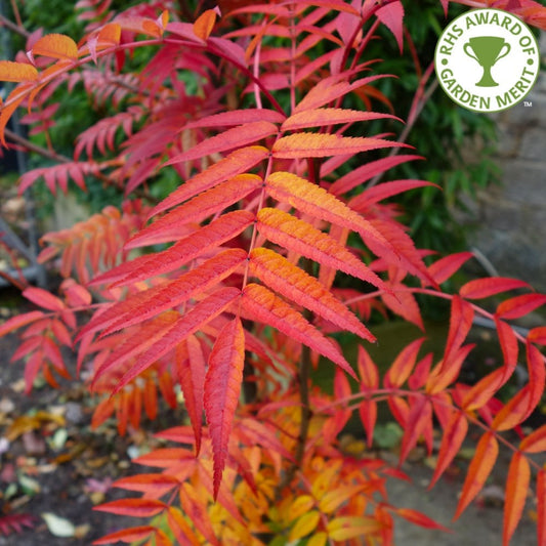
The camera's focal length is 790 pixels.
What's the minimum gripper opening that fits around the yellow leaf at [351, 527]? -> about 1.3cm
Can I get the width of the fallen leaf at [58, 526]? -> about 2.1cm
the orange leaf at [222, 390], width -> about 1.2cm
What is the true length of the orange leaf at [222, 390], not its size in pixels? -> about 6.4cm
